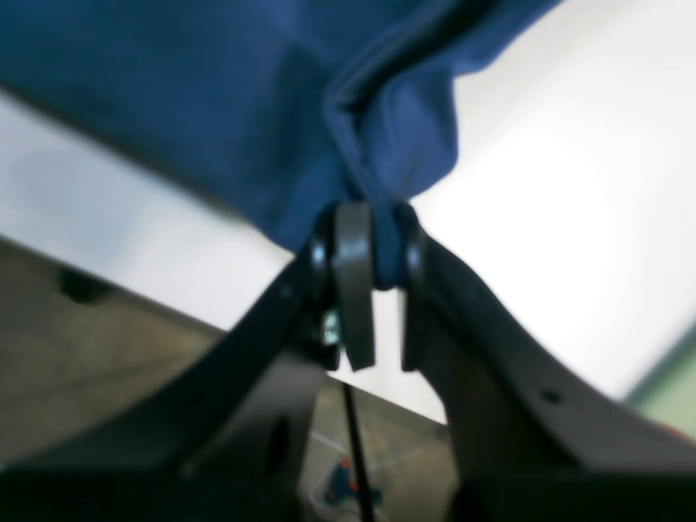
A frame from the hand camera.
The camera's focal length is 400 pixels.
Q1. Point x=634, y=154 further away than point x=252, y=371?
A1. yes

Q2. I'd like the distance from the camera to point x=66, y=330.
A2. 92cm

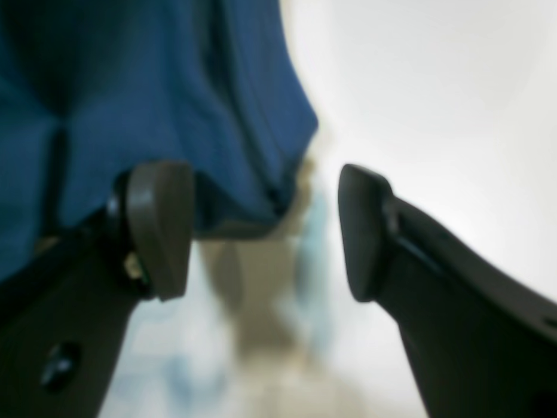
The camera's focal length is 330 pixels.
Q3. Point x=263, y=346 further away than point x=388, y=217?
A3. yes

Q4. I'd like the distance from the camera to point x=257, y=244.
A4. 13cm

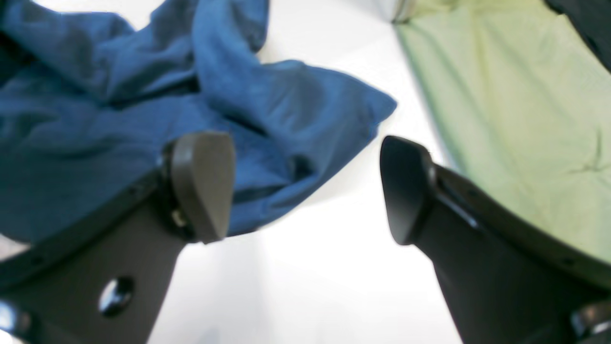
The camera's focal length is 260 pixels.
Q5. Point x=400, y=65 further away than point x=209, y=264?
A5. yes

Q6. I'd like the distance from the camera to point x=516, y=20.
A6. 34cm

